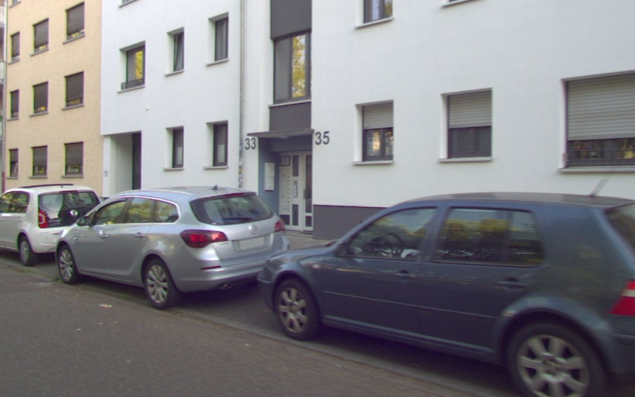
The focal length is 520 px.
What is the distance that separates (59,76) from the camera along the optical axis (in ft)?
70.1

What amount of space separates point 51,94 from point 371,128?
1652 cm

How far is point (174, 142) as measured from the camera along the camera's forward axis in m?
16.4

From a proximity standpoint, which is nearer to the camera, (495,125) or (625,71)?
(625,71)

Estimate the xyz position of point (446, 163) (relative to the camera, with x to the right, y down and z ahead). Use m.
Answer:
(2.49, -0.66, 9.90)

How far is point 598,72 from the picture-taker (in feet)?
26.8

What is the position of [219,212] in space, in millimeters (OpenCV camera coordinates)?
(-1284, 170, 6782)

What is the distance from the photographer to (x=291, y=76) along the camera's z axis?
13.3m

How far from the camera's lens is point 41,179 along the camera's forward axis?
22349 mm

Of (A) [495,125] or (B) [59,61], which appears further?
(B) [59,61]

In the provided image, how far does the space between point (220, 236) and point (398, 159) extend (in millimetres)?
5322

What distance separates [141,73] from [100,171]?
13.2ft

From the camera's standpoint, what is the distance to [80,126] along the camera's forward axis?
20.2 metres

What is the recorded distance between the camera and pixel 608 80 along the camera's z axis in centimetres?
830

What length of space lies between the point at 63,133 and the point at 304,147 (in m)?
13.2

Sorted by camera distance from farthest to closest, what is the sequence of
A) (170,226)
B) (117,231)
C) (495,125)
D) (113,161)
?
(113,161) → (495,125) → (117,231) → (170,226)

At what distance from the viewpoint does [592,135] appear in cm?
847

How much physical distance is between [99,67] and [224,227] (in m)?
15.5

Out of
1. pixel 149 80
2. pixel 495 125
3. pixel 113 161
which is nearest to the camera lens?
pixel 495 125

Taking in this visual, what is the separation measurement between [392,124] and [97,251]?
6403 millimetres

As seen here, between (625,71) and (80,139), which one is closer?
(625,71)

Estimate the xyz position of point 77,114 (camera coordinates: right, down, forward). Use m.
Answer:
(-9.55, -3.25, 20.38)

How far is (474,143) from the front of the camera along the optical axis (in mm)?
9893
